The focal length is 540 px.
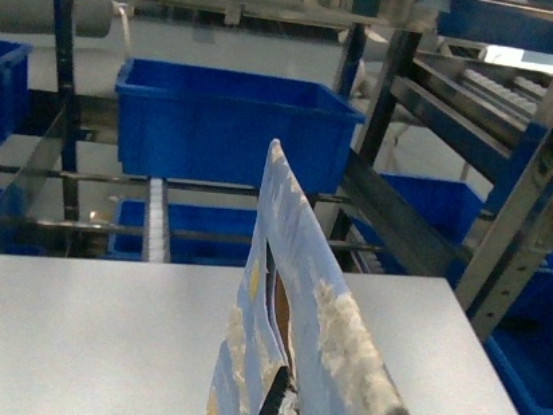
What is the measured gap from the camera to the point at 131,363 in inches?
20.48

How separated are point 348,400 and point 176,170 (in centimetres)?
99.3

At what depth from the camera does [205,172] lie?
1.046 m

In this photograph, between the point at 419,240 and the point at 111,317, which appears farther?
the point at 419,240

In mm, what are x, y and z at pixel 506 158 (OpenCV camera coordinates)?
(346, -72, 841)

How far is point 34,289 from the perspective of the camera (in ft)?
1.884

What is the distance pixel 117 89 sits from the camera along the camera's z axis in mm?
952

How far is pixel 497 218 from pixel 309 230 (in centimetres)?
66.3

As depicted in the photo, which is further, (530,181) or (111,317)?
(530,181)

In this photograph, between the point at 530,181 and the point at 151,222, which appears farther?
the point at 151,222

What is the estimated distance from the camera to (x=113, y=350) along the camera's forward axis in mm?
530

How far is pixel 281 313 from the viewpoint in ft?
0.402

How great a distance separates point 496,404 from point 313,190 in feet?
1.957

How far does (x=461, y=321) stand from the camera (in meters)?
0.676

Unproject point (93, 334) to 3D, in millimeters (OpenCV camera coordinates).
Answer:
(-190, 131, 542)

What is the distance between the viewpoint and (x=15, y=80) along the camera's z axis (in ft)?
3.512

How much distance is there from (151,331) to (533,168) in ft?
1.625
